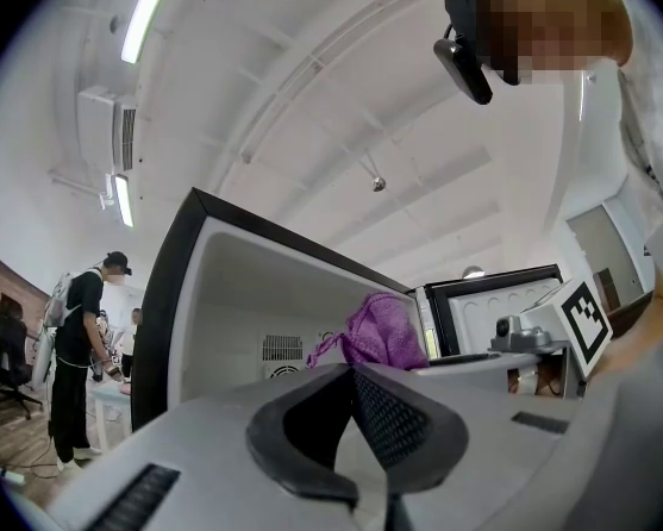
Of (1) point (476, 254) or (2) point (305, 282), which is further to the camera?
(1) point (476, 254)

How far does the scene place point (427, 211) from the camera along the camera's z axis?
323.8 centimetres

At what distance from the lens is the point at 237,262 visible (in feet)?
0.574

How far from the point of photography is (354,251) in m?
4.359

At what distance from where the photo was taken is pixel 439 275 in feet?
14.711

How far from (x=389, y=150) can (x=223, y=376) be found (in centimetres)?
301.1

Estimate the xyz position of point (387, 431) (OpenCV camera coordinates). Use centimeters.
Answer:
(2.4, 7.8, 6.3)

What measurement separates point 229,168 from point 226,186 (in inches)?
14.14

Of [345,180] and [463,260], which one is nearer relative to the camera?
[345,180]

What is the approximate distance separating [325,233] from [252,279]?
3.816 meters

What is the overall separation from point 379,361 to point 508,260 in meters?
6.067

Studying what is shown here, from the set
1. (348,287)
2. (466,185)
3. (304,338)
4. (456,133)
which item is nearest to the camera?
(348,287)

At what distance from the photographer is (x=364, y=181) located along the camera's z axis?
2.818 meters

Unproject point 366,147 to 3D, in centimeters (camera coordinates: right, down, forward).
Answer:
(47.5, -174.8, 234.0)

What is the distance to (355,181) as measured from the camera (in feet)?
9.274

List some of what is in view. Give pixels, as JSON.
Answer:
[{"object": "bystander", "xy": [79, 349]}, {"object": "long ceiling light", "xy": [147, 10]}]

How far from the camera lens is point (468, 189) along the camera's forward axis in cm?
272.4

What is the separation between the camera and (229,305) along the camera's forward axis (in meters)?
0.285
